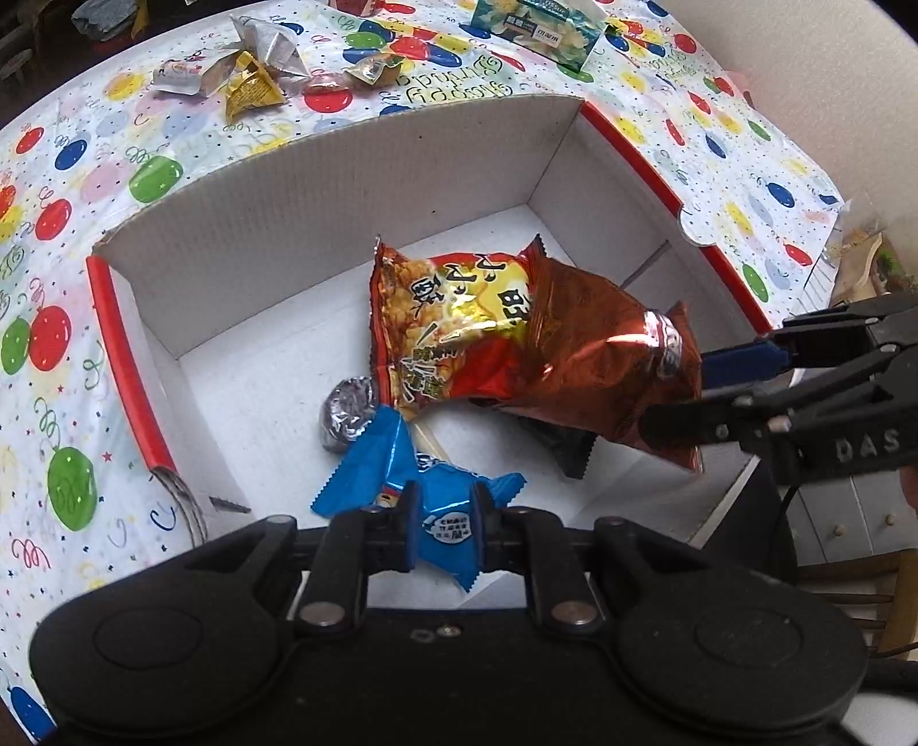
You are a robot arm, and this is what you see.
1. In relation to the crumpled silver wrapper, is the dark packet right or left in the image?
right
2. which way does the white box seen at (321, 189) need to move to get to the dark packet? left or right?
right
3. Which direction in the image, down or up, should the crumpled silver wrapper be moved toward the white box seen at (321, 189)?
up
4. What is the camera-frame offset (left/right, up/down, forward/back) of the red-and-yellow snack bag seen at (446, 320) relative to the crumpled silver wrapper seen at (347, 411)?
right 1.9 inches, up 1.7 inches, back 0.1 inches
